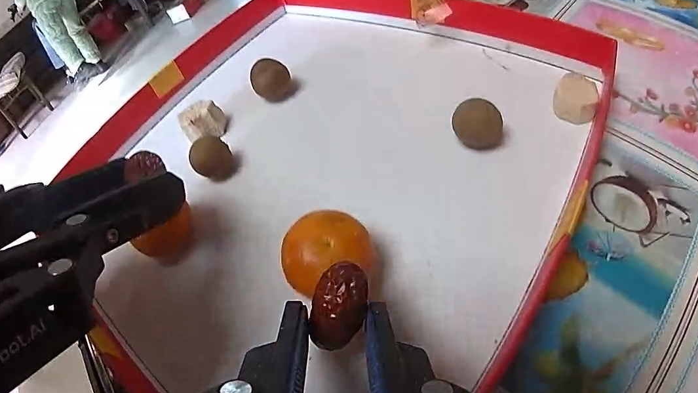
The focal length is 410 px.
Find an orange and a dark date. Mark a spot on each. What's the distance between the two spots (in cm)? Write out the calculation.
Orange: pixel (324, 239), depth ≈ 13.6 cm
Dark date: pixel (341, 292), depth ≈ 11.7 cm
Gap in the image plane ≈ 1.5 cm
Depth gap = 13.6 - 11.7 = 1.9 cm
Straight-line distance = √(gap in the image plane² + depth gap²) = √(1.5² + 1.9²) = 2.4 cm
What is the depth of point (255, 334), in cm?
14.9
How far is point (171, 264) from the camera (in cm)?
18.2
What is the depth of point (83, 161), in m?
0.233
